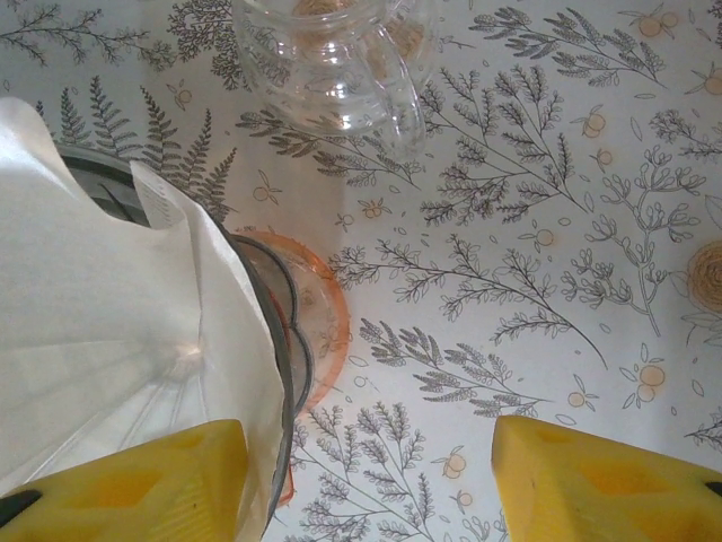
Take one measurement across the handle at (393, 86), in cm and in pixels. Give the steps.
True span ≈ 8.0 cm
Endpoints: (380, 23), (409, 159)
Span in pixels = √((409 − 380)² + (159 − 23)²) = 139 px
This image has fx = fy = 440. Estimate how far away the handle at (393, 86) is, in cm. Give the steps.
Distance = focal length × true span ÷ span in pixels = 440 × 8.0 ÷ 139 = 25.3 cm
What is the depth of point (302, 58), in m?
0.25
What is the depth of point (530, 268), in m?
0.24
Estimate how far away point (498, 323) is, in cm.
24.1
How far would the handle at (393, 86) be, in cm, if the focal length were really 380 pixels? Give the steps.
Distance = focal length × true span ÷ span in pixels = 380 × 8.0 ÷ 139 = 21.9 cm
